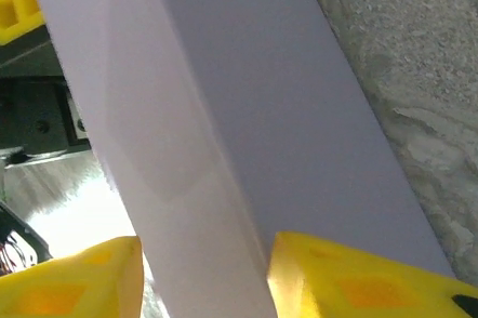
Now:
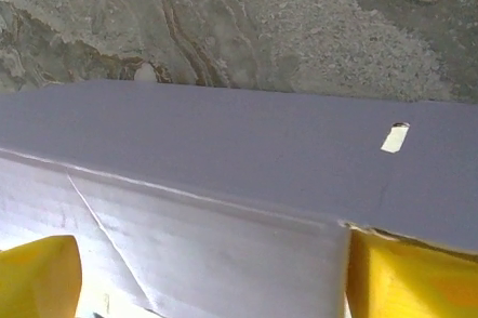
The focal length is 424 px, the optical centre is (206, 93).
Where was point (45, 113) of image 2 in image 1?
hidden
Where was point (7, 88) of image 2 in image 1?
hidden
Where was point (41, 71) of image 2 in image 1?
hidden
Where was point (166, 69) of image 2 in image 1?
hidden
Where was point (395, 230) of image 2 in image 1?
moved
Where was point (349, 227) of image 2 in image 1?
moved
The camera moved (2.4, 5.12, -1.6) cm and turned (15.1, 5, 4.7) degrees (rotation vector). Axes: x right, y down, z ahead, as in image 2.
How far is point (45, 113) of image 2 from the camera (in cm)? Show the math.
Same point in image 1: hidden, so can't triangulate
Depth by eye ≈ 18.1 cm
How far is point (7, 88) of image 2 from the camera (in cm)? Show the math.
Same point in image 1: hidden, so can't triangulate
Depth by eye ≈ 35.3 cm
